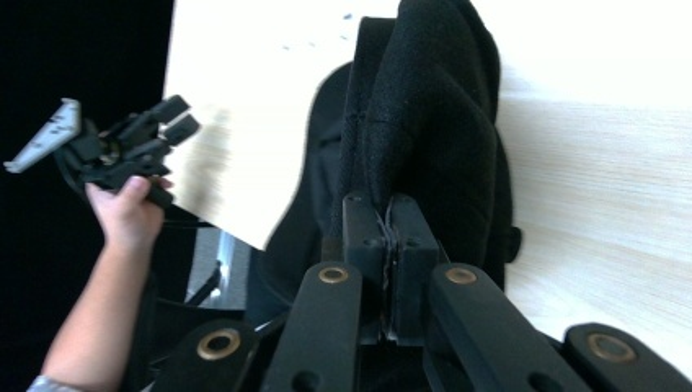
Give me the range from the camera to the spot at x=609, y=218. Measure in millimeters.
212
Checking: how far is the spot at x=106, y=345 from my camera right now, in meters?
0.461
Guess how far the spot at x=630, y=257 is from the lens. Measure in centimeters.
20.5
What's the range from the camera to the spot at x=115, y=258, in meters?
0.443
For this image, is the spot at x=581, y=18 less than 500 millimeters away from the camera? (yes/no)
Yes.
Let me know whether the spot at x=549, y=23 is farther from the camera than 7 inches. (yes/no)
Yes.
